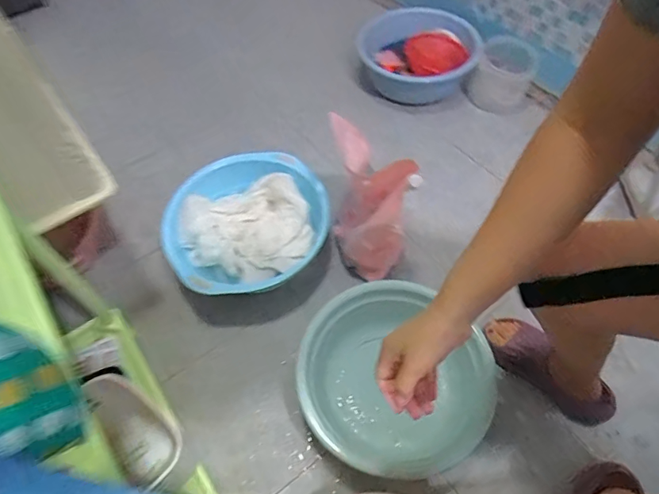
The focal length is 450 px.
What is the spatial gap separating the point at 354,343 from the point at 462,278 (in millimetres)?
544

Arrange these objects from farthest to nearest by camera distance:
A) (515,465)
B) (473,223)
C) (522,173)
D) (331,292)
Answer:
1. (473,223)
2. (331,292)
3. (515,465)
4. (522,173)

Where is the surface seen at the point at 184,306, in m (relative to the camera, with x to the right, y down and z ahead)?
(-0.329, 0.135, 1.029)

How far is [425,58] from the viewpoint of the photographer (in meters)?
1.345

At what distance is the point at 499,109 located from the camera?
4.300 feet

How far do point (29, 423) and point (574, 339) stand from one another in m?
0.895

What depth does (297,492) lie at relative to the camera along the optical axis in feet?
2.632

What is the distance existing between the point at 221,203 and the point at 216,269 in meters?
0.163

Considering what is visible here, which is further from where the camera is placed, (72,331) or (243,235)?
(243,235)

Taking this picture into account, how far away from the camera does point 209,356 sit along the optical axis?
3.053ft

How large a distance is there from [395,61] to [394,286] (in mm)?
840

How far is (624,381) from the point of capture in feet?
2.775

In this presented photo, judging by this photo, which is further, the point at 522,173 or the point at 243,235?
the point at 243,235

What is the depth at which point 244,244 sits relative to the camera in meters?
1.000

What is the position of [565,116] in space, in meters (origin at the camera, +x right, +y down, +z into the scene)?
(0.202, -0.111, 0.386)

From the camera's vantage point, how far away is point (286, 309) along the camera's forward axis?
39.25 inches

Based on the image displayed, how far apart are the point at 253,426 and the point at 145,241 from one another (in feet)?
1.798

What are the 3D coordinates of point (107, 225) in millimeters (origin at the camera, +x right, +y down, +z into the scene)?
(-517, -50, 1055)

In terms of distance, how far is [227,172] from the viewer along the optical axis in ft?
3.432

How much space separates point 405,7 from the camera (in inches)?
55.08

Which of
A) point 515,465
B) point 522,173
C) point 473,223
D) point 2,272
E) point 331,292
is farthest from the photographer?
point 473,223

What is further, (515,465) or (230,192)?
(230,192)

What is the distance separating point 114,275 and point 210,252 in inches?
10.45
